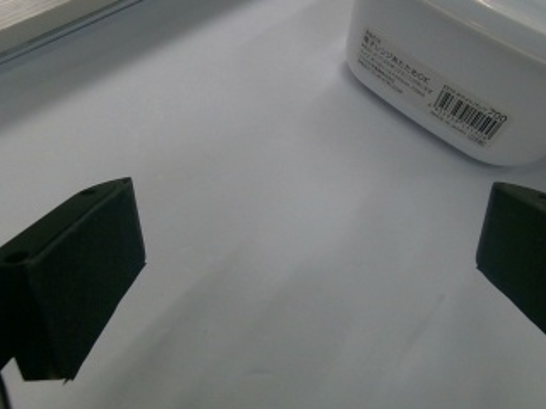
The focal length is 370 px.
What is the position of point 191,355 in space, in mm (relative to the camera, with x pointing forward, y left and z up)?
(121, 26, -49)

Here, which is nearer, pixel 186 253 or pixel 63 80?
pixel 186 253

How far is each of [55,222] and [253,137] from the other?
0.106 m

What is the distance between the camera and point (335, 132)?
0.561 ft

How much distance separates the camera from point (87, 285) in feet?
0.246

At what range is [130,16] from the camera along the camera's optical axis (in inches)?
8.19

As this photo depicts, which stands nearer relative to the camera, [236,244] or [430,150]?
[236,244]

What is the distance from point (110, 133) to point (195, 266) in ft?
0.249

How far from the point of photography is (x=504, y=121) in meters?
0.136

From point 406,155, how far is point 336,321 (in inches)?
3.24

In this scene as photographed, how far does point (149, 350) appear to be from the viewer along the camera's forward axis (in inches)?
4.76

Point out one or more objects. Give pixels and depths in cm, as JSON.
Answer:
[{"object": "barcode label", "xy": [470, 115], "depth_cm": 14.3}]

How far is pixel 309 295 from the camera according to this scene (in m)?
0.132

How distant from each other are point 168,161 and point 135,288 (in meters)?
0.056

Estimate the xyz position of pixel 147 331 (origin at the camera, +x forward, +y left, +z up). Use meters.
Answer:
(0.124, 0.042, -0.042)

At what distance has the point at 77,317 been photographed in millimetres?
72

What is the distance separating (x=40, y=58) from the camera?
188 millimetres

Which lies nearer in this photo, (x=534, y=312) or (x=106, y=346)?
(x=534, y=312)
